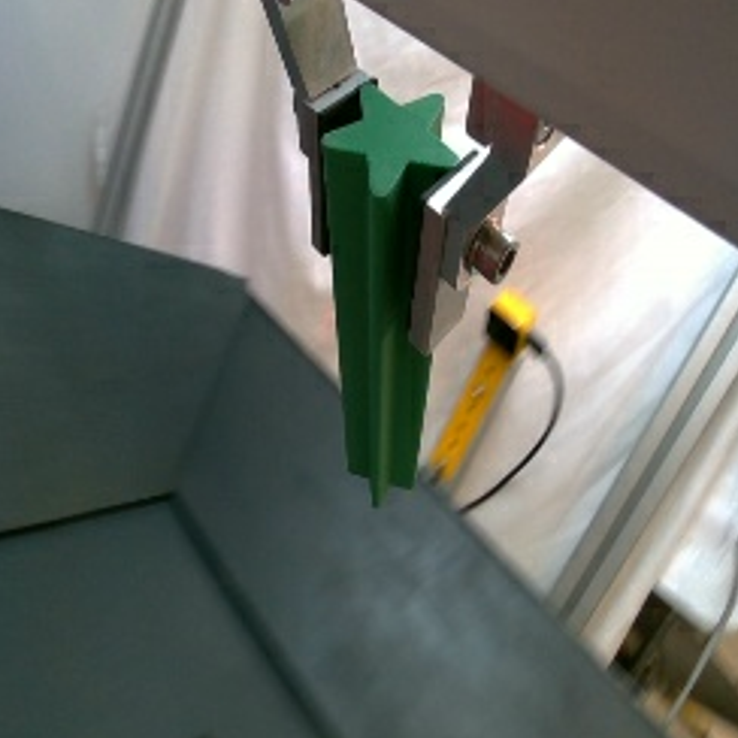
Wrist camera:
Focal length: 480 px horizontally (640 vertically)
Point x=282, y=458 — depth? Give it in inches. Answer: About 20.9 in.
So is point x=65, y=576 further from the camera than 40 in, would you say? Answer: No.
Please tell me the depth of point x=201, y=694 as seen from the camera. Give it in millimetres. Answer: About 379 mm.
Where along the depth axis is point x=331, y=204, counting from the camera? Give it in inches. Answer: About 4.8 in.
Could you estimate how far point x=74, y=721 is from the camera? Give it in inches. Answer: About 12.4 in.
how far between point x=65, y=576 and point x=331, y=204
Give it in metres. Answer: About 0.393 m.
